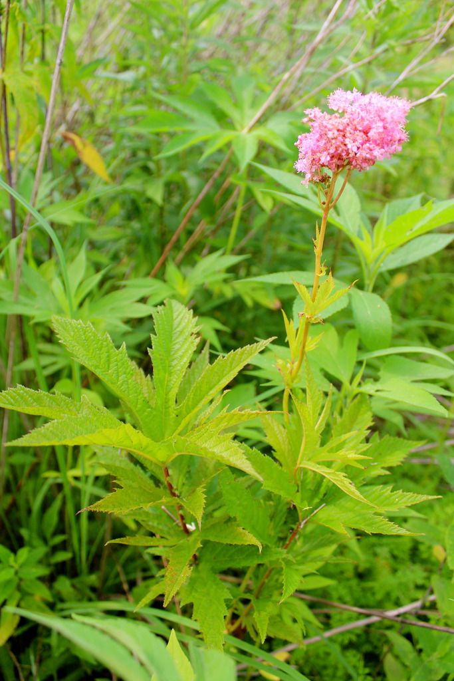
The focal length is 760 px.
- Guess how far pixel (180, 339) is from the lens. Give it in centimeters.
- 64 cm
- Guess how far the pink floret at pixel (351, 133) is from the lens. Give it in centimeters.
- 59 cm
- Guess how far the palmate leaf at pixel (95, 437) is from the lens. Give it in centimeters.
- 56 cm
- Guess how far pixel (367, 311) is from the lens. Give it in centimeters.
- 76 cm
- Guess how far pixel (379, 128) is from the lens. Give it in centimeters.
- 59 cm
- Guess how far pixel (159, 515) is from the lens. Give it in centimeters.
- 68 cm
